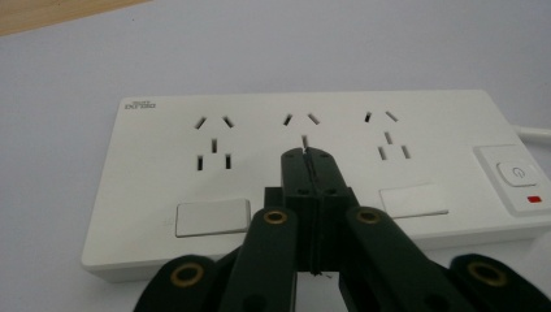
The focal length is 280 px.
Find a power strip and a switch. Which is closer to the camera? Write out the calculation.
Power strip: pixel (437, 164), depth ≈ 13.9 cm
Switch: pixel (205, 217), depth ≈ 11.3 cm
Compare the depths: 11.3 < 13.9
Closer to the camera: switch
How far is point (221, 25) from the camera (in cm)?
22.5
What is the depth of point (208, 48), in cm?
20.9
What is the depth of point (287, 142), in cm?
13.8
